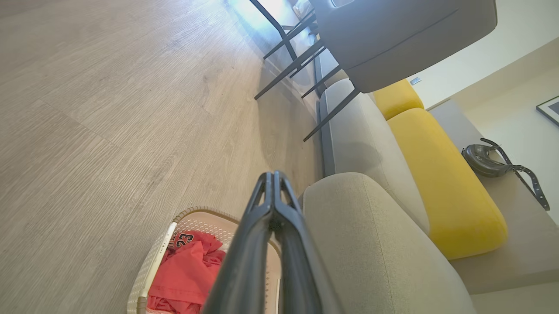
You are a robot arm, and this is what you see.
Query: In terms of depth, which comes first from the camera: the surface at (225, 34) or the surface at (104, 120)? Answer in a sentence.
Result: Of the surface at (225, 34) and the surface at (104, 120), the camera is closer to the surface at (104, 120).
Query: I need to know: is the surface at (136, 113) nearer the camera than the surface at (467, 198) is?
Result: yes
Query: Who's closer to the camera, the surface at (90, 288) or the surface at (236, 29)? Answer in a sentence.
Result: Measured from the camera, the closer of the surface at (90, 288) and the surface at (236, 29) is the surface at (90, 288).
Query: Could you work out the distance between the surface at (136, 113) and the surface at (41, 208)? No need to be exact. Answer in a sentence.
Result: The direct distance between the surface at (136, 113) and the surface at (41, 208) works out to 31 cm.
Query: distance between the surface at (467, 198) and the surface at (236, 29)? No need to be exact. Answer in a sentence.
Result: A straight line from the surface at (467, 198) to the surface at (236, 29) would be 170 cm long.
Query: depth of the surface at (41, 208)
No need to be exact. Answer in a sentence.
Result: From the lens, the surface at (41, 208) is about 35 cm away.
